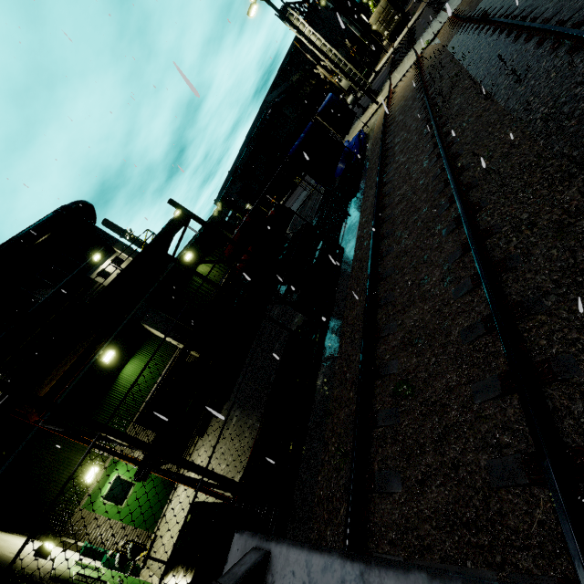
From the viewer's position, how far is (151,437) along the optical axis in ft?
37.0

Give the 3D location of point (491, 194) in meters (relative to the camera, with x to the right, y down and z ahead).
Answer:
(3.14, -1.53, 4.60)

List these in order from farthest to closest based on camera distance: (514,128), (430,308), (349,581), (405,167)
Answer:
(405,167), (514,128), (430,308), (349,581)

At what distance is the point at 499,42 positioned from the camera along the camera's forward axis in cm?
780

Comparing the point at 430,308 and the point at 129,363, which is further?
the point at 129,363

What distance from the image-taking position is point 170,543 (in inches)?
328

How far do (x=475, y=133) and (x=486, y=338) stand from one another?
5.12 m

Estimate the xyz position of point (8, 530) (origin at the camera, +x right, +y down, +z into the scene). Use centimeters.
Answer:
(-801, 675, 826)

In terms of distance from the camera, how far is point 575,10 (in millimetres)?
5496

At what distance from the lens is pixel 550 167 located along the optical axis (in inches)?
159

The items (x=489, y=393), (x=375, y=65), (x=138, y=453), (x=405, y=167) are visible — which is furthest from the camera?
(x=375, y=65)

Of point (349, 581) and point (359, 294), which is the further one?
point (359, 294)

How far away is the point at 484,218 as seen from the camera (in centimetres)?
443

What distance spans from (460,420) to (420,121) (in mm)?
10092

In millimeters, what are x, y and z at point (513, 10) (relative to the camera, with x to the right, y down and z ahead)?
(6181, -7863, 8156)

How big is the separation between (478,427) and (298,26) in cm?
2620

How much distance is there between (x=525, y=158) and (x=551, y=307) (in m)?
2.97

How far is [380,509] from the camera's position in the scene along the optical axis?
324 centimetres

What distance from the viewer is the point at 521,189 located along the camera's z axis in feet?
13.8

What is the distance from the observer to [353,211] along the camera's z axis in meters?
11.2

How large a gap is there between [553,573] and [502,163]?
208 inches

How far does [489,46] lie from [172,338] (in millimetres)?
15241

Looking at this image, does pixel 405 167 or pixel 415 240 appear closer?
pixel 415 240
